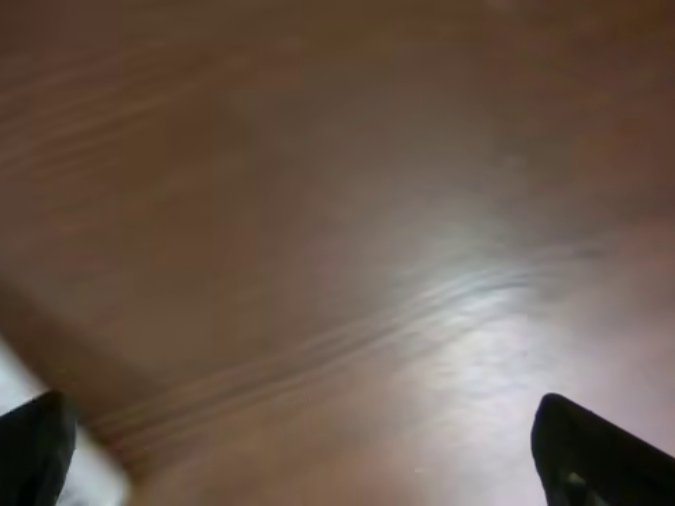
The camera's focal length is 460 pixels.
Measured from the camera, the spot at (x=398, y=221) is 26.1 cm away.
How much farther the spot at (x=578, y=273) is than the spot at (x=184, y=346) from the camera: 5.6 cm.
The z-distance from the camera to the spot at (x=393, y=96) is 24.1 cm.
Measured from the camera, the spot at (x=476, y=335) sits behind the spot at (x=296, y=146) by 6.2 cm.
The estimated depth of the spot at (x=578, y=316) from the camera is 31.3 cm.
